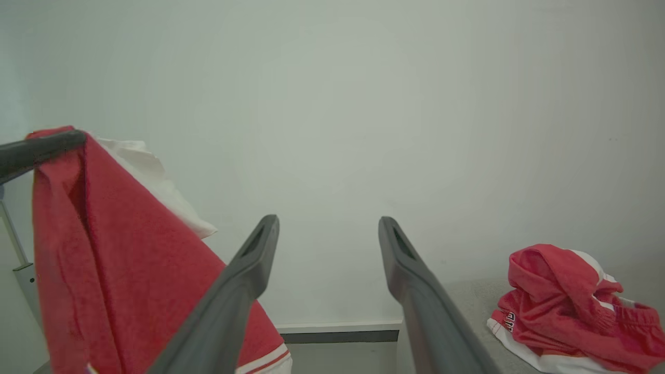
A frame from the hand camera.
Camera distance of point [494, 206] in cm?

Point [494, 206] sits about 64.0cm away.

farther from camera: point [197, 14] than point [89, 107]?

Nope.

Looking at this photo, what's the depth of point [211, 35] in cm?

Depth: 58.7cm.

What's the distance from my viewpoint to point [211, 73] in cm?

Roughly 61.3cm.

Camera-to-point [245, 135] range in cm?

Depth: 65.0cm.

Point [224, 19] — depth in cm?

Roughly 57.4cm from the viewpoint.

